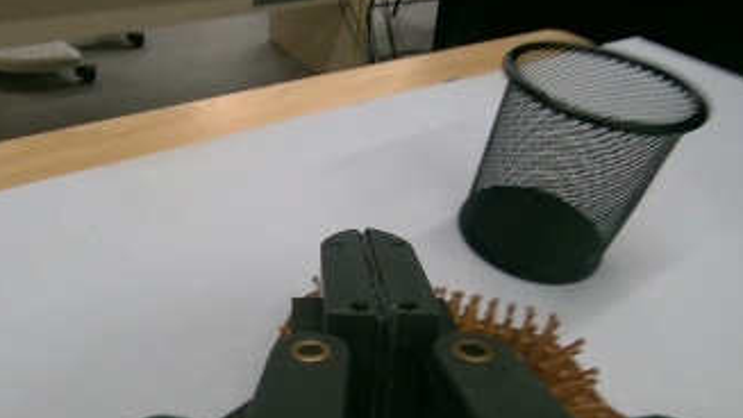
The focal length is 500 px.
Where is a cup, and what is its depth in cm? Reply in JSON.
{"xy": [596, 114], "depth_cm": 19.8}
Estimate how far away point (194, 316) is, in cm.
23.3
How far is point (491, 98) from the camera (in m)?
0.427
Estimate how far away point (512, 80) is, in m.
0.222
